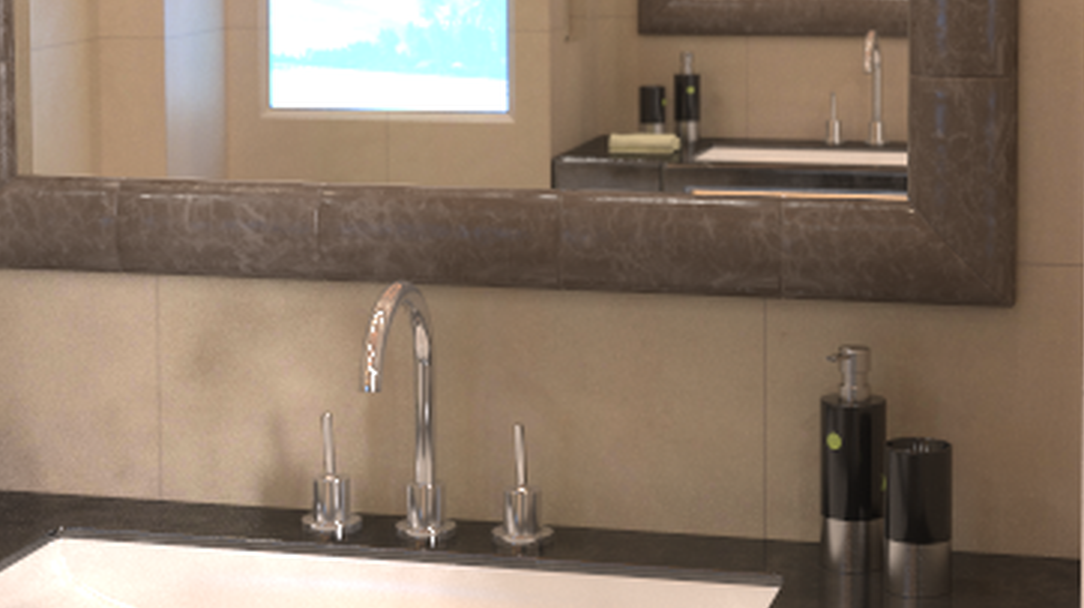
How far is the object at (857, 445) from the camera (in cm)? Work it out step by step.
Endpoints: (853, 344), (853, 575)
Physical size ≈ 21.9 cm
Size in the image = 575 − 344 = 231 px
Focal length ≈ 2660 px
Distance from the camera = focal length × physical size ÷ size in the image = 2660 × 21.9 ÷ 231 = 252.2 cm
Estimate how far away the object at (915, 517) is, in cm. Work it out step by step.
Endpoints: (918, 436), (918, 598)
Physical size ≈ 14.8 cm
Size in the image = 598 − 436 = 162 px
Distance from the camera = focal length × physical size ÷ size in the image = 2660 × 14.8 ÷ 162 = 243.0 cm
